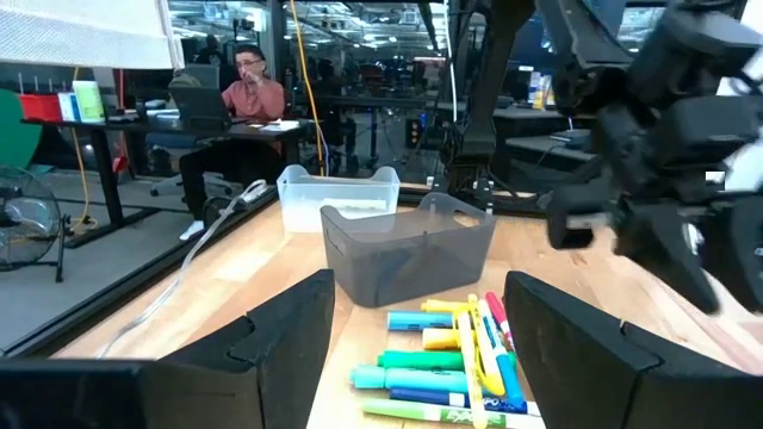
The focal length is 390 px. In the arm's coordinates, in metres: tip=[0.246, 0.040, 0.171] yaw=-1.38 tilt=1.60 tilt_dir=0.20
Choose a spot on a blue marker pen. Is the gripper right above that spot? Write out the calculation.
Blue marker pen: at (372, 377)
Going straight down, the gripper lands: below the picture
Error right in the picture ≈ -0.013 m
Error up in the picture ≈ 0.159 m
Picture right, in the arm's axes = (cos(yaw), sin(yaw)) = (cos(-1.38), sin(-1.38)) = (0.190, -0.982)
Picture up, in the arm's axes = (-sin(yaw), cos(yaw)) = (0.982, 0.190)
Move = error right · picture right + error up · picture up = -0.013 · (0.190, -0.982) + 0.159 · (0.982, 0.190) = (0.154, 0.043) m
Target = tip + move = (0.246, 0.040) + (0.154, 0.043) = (0.400, 0.083) m
Length of the move = √(0.154² + 0.043²) = 0.160 m
Lined up (within 0.02 m)? 0.160 ≥ 0.02, so no
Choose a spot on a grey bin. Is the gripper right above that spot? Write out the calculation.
Grey bin: at (407, 255)
Going straight down, the gripper lands: below the picture
Error right in the picture ≈ 0.018 m
Error up in the picture ≈ 0.287 m
Picture right, in the arm's axes = (cos(yaw), sin(yaw)) = (cos(-1.38), sin(-1.38)) = (0.190, -0.982)
Picture up, in the arm's axes = (-sin(yaw), cos(yaw)) = (0.982, 0.190)
Move = error right · picture right + error up · picture up = 0.018 · (0.190, -0.982) + 0.287 · (0.982, 0.190) = (0.285, 0.037) m
Target = tip + move = (0.246, 0.040) + (0.285, 0.037) = (0.531, 0.077) m
Length of the move = √(0.285² + 0.037²) = 0.287 m
Lined up (within 0.02 m)? 0.287 ≥ 0.02, so no
